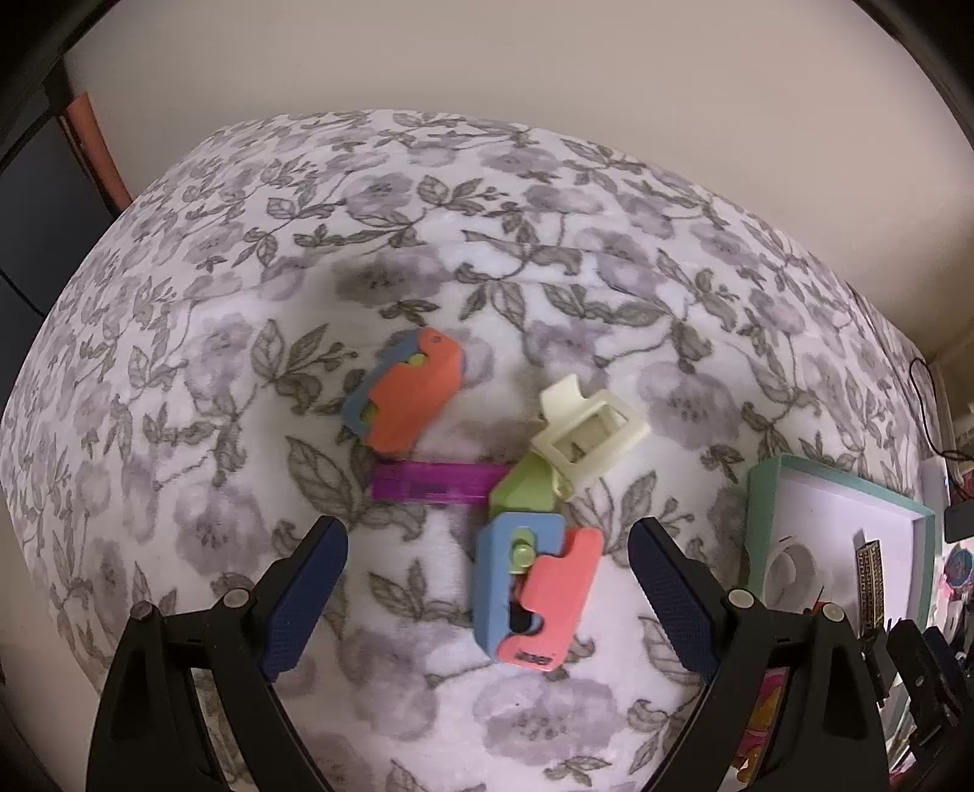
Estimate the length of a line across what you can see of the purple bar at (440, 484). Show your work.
Physical size ≈ 1.9 cm
Edge pixels: (440, 503), (441, 463)
Size in the image = √((441 − 440)² + (503 − 463)²) = 40 px
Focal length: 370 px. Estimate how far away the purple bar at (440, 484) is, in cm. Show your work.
Distance = focal length × physical size ÷ size in the image = 370 × 1.9 ÷ 40 = 17.6 cm
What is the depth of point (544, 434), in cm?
17.6
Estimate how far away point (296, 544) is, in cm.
17.1
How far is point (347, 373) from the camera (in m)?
0.208
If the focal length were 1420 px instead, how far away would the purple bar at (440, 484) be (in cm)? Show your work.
Distance = focal length × physical size ÷ size in the image = 1420 × 1.9 ÷ 40 = 67.5 cm
